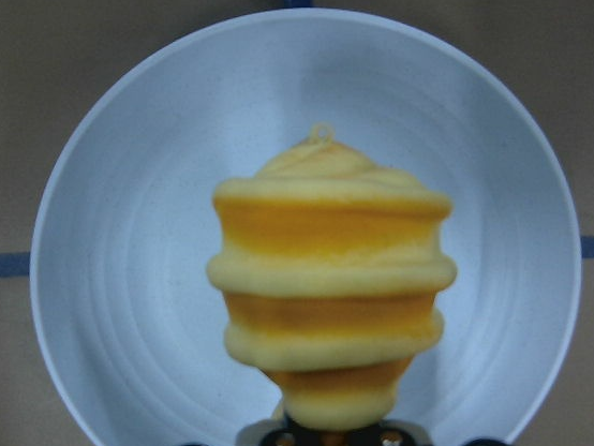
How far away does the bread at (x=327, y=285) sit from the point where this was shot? Its depth is about 4.4 in.
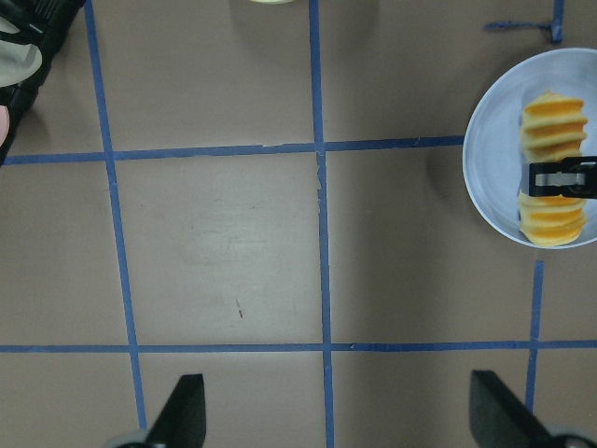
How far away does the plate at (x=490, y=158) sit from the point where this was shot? Its depth is about 18.0 in.
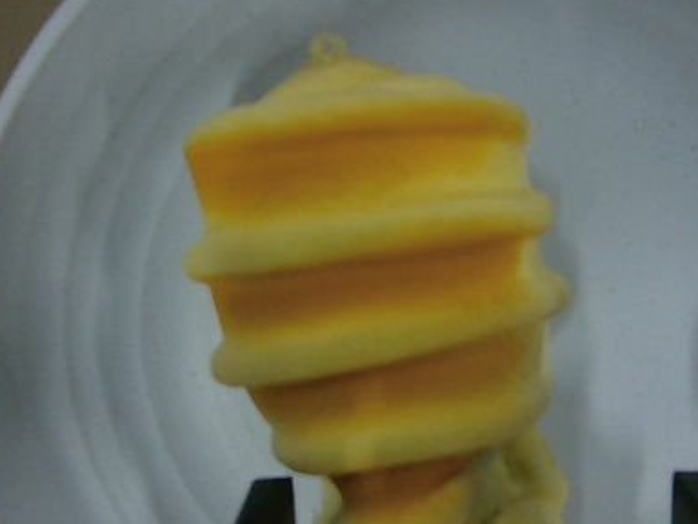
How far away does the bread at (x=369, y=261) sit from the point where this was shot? Its depth is about 5.1 in.
